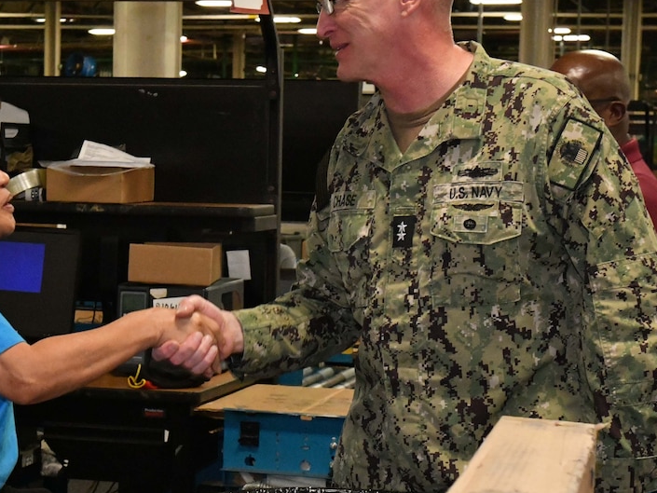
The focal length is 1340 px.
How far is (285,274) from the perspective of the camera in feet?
17.7

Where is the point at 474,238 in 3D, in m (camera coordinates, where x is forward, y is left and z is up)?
(2.06, -0.22, 0.01)

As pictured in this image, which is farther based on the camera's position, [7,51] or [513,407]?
[7,51]

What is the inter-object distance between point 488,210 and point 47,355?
0.71m

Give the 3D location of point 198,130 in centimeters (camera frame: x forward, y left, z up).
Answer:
(459, 44, 39)

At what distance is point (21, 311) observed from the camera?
4192 millimetres

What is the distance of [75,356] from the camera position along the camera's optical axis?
6.84ft

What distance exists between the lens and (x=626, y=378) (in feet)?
6.43

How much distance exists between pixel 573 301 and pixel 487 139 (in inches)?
11.2

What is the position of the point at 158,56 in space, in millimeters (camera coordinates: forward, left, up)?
(7789, 981, 1096)

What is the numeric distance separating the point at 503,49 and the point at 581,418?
24.1m

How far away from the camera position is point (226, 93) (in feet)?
14.9

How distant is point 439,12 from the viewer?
213 cm

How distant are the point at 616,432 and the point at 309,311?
0.58m

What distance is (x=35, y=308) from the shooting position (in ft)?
13.8

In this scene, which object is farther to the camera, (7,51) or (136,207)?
(7,51)

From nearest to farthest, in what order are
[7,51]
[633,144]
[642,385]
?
[642,385] → [633,144] → [7,51]

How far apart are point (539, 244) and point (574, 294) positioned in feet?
0.33

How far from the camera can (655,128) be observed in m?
14.0

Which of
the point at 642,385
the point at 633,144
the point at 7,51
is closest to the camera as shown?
the point at 642,385

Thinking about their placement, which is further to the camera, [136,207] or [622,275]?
[136,207]

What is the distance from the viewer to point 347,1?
6.95 ft

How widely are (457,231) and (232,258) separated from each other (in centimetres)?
247
